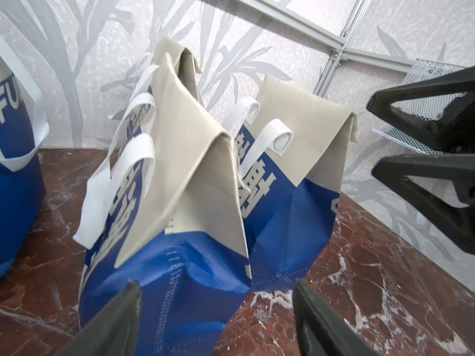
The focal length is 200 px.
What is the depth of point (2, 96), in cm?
21.0
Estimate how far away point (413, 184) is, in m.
0.124
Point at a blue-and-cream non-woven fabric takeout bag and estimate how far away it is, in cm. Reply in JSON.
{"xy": [292, 141], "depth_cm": 21.5}
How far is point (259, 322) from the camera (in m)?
0.276
